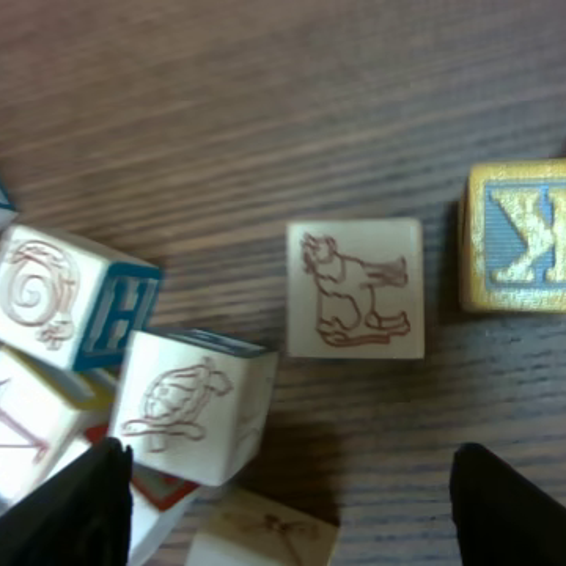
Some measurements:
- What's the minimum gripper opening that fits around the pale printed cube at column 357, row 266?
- 2.9 centimetres
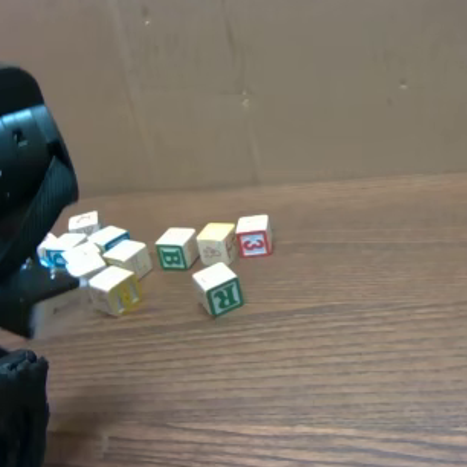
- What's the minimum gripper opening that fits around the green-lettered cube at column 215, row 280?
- 3.4 centimetres
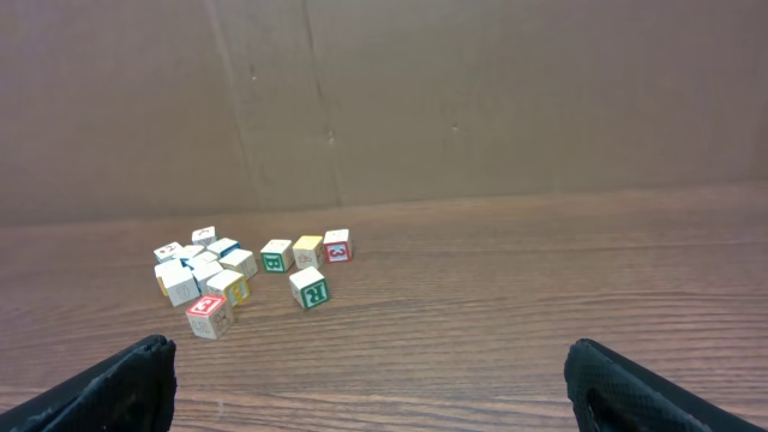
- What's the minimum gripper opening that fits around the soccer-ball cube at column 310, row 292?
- 3.5 centimetres
